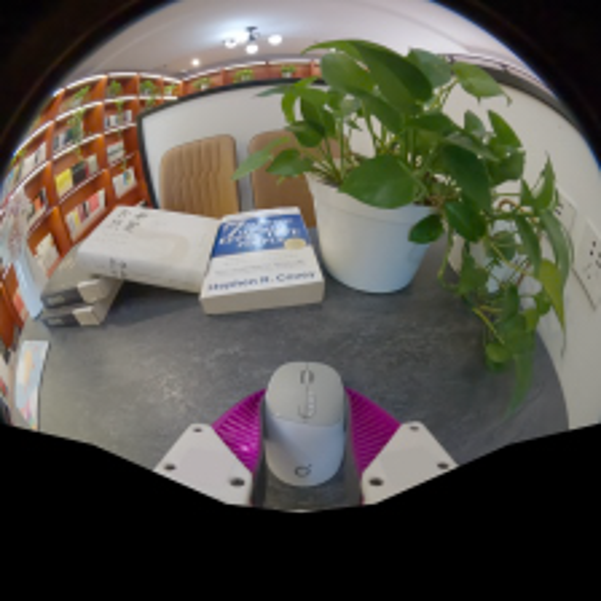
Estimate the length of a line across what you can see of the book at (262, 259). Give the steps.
True span: about 13.3 cm
Edge pixels: (209, 266), (313, 253)
Apparent span = sqrt((313 - 209)^2 + (266 - 253)^2) = 105 px
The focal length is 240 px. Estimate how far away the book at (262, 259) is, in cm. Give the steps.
Distance from the camera = focal length * true span / apparent span = 240 * 13.3 / 105 = 30.4 cm
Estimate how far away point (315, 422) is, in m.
0.114
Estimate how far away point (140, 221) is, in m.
0.288
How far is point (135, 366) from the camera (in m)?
0.209
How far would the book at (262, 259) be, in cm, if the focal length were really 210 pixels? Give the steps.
Distance from the camera = focal length * true span / apparent span = 210 * 13.3 / 105 = 26.6 cm
